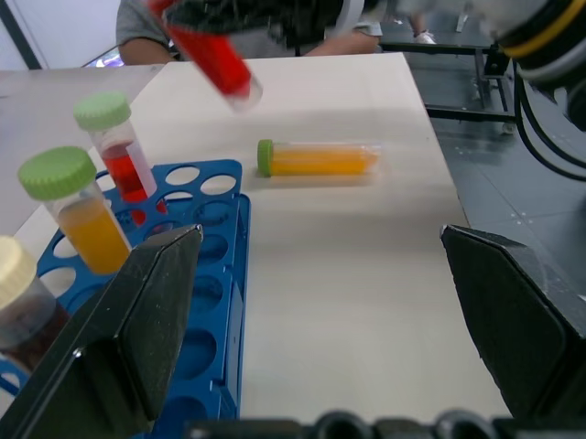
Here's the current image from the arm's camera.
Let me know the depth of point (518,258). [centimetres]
7.2
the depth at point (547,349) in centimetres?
6.2
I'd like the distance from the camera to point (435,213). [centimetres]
30.9
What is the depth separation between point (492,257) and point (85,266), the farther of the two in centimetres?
15.8
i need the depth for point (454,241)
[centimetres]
9.1
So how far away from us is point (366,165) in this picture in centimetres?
35.5
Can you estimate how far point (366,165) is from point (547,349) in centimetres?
30.4
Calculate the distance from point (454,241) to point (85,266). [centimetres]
22.9
